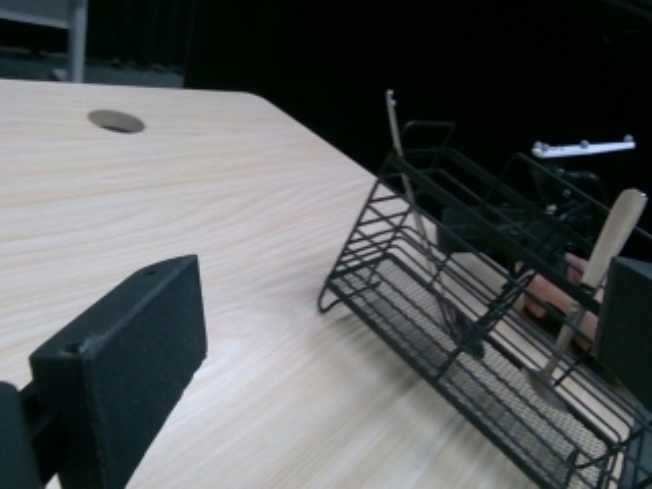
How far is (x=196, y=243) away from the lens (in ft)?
1.11

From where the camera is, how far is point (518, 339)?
377mm

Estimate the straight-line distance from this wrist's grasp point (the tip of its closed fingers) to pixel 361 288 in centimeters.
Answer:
24.0

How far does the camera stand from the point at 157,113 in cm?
49.5

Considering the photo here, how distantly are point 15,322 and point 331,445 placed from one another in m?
0.17

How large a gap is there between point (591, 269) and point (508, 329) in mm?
211

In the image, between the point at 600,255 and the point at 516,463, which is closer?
the point at 600,255

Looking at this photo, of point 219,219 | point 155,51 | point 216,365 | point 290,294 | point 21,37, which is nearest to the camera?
point 216,365

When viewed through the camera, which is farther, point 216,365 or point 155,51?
point 155,51

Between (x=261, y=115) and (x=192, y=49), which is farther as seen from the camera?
(x=192, y=49)

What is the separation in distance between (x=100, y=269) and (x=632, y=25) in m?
1.21

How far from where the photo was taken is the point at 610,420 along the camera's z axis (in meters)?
0.33

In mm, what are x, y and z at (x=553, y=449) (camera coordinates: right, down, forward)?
(141, 127, 263)

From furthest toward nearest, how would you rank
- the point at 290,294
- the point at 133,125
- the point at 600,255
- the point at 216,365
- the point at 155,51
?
the point at 155,51
the point at 133,125
the point at 290,294
the point at 216,365
the point at 600,255

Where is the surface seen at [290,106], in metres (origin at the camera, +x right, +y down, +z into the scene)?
(-0.138, -0.549, 1.780)

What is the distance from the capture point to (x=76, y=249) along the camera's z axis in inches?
11.51

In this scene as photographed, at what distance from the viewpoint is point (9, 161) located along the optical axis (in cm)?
34.1

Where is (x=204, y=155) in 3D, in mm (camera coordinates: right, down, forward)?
(-120, -89, 453)

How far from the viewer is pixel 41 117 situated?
408mm

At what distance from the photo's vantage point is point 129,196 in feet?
1.17

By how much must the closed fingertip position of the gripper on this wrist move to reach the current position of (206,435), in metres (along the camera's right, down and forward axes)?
(-0.077, 0.086, 0.109)

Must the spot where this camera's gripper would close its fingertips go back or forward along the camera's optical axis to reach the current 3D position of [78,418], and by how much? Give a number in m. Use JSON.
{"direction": "back", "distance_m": 0.051}

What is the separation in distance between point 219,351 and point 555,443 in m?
0.23

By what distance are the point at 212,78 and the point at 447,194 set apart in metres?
1.54

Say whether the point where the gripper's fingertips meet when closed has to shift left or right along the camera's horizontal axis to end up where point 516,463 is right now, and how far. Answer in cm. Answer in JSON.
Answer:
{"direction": "right", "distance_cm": 8.5}

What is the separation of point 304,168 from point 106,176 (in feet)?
0.69

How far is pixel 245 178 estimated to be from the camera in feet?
1.45
